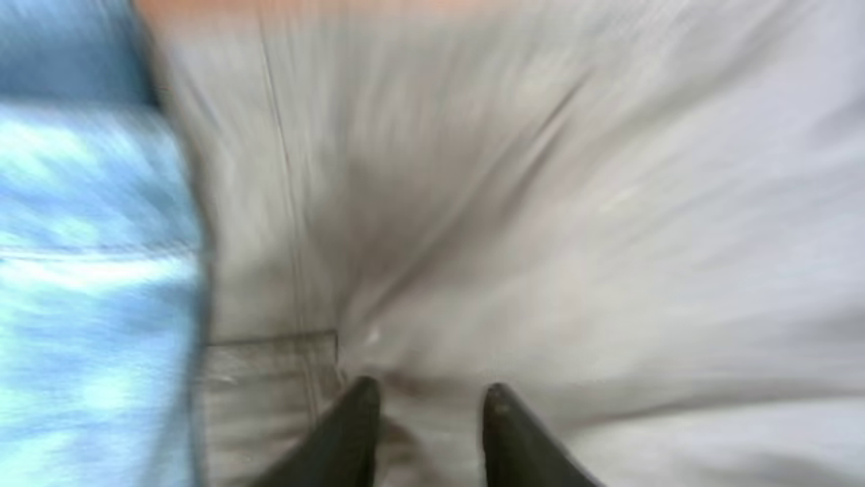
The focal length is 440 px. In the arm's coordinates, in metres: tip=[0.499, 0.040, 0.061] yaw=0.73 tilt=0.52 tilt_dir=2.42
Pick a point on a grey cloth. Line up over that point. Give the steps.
Grey cloth: at (568, 203)
Where the gripper would land: (443, 347)
Error right in the image: about 0.045 m
Error up in the image: about 0.053 m
Image right, in the arm's axes = (cos(yaw), sin(yaw)) = (cos(0.73), sin(0.73)) = (0.745, 0.667)
Image up, in the arm's axes = (-sin(yaw), cos(yaw)) = (-0.667, 0.745)
Move = error right * image right + error up * image up = 0.045 * (0.745, 0.667) + 0.053 * (-0.667, 0.745) = (-0.002, 0.070) m
New position = tip + move = (0.499, 0.040) + (-0.002, 0.070) = (0.497, 0.110) m
Distance to move = sqrt((-0.002)^2 + 0.070^2) = 0.070 m
Lined up to begin with (within 0.02 m)? 0.070 >= 0.02, so no
